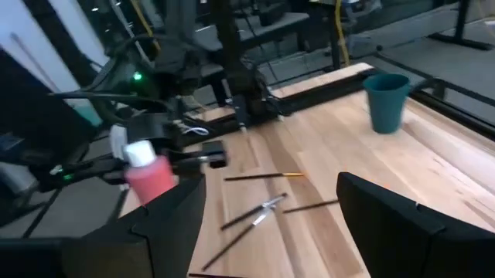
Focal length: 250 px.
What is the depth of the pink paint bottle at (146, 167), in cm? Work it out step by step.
True size ≈ 5.0 cm
Edges: (127, 180), (164, 157)
Size in pixels = √((164 − 127)² + (180 − 157)²) = 44 px
Distance from the camera = focal length × true size ÷ size in pixels = 250 × 5.0 ÷ 44 = 28.4 cm
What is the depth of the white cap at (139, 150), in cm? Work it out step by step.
True size ≈ 2.9 cm
Edges: (136, 142), (145, 165)
Size in pixels = √((145 − 136)² + (165 − 142)²) = 25 px
Distance from the camera = focal length × true size ÷ size in pixels = 250 × 2.9 ÷ 25 = 29.0 cm
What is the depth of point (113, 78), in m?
0.339
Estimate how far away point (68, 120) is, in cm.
280.7
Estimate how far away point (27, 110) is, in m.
2.302
